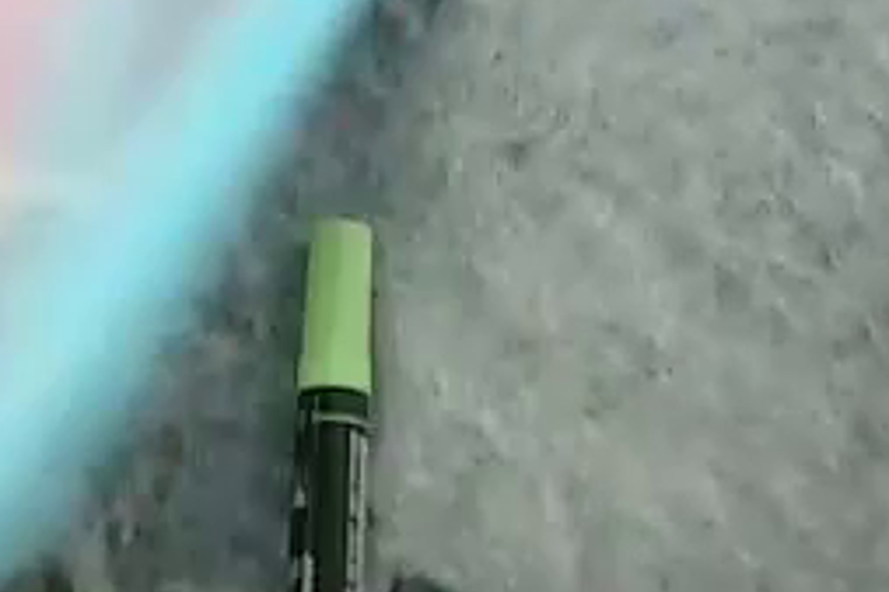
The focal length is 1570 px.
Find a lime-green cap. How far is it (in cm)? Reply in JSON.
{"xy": [341, 257], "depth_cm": 23.0}
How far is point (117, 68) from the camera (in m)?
0.242
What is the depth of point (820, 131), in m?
0.259
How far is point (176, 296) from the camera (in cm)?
23.1
